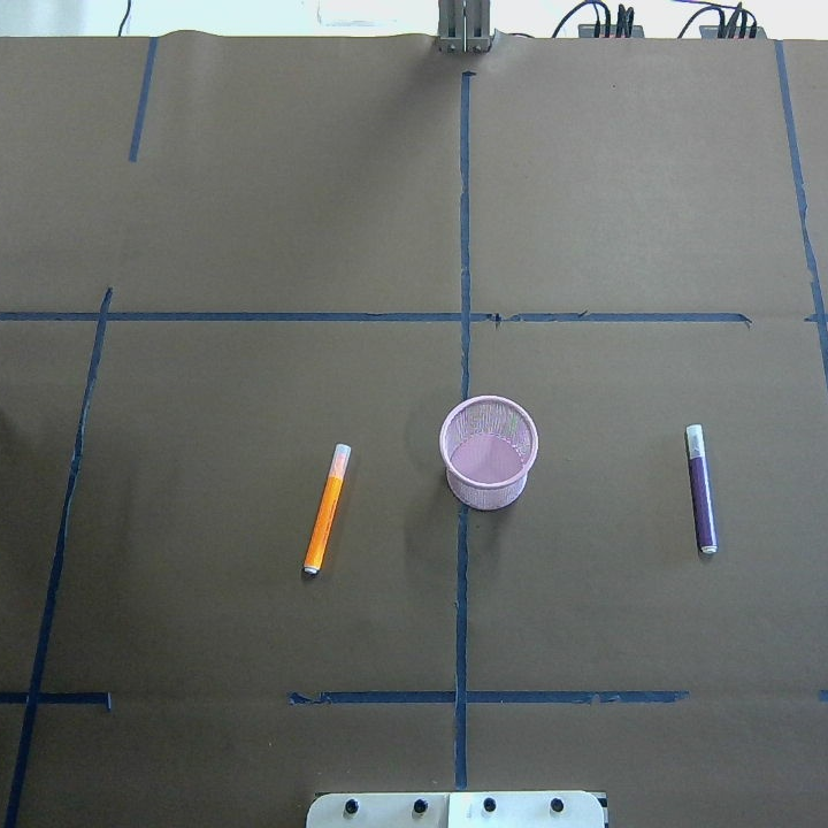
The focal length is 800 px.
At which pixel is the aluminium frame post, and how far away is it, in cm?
(465, 25), 98.9 cm
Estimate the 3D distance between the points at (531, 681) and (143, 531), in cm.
41.6
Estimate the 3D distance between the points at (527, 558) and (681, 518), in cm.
16.4
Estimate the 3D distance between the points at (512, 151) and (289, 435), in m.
0.441
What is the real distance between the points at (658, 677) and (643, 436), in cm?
24.4
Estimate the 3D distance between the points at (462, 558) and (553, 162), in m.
0.493
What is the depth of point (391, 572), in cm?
79.9
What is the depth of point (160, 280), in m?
0.906
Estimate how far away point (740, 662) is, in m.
0.771
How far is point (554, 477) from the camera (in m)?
0.833
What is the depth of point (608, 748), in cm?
74.2
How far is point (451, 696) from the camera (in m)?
0.757
